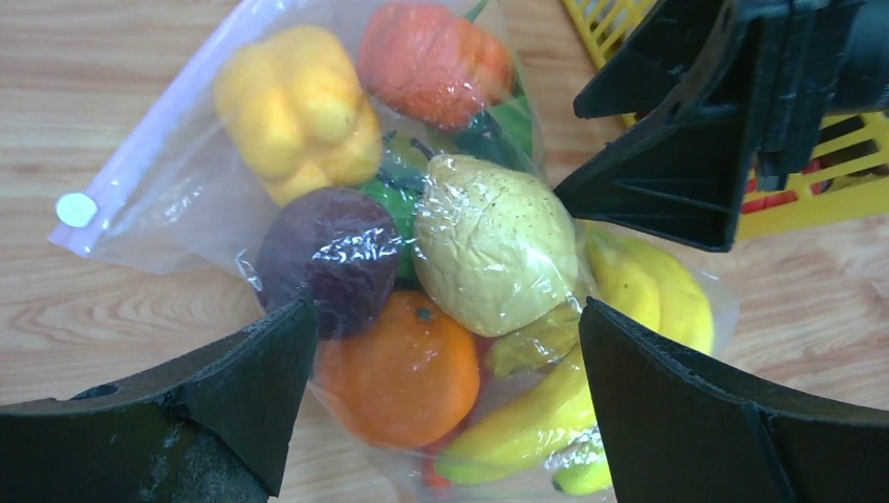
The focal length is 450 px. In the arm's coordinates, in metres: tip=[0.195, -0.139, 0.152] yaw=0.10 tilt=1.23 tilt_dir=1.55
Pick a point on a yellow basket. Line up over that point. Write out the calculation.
Yellow basket: at (838, 193)
Where the gripper would land: (410, 329)
Offset right in the picture ≈ 0.250 m
Offset up in the picture ≈ 0.092 m
Picture right, in the arm's axes = (cos(yaw), sin(yaw)) = (cos(0.10), sin(0.10)) = (0.995, 0.100)
Picture up, in the arm's axes = (-sin(yaw), cos(yaw)) = (-0.100, 0.995)
Move = offset right · picture right + offset up · picture up = 0.250 · (0.995, 0.100) + 0.092 · (-0.100, 0.995) = (0.240, 0.117) m
Goal = tip + move = (0.195, -0.139) + (0.240, 0.117) = (0.435, -0.022) m
Distance to move = √(0.240² + 0.117²) = 0.267 m
Lined up already (within 0.02 m)? 0.267 ≥ 0.02, so no
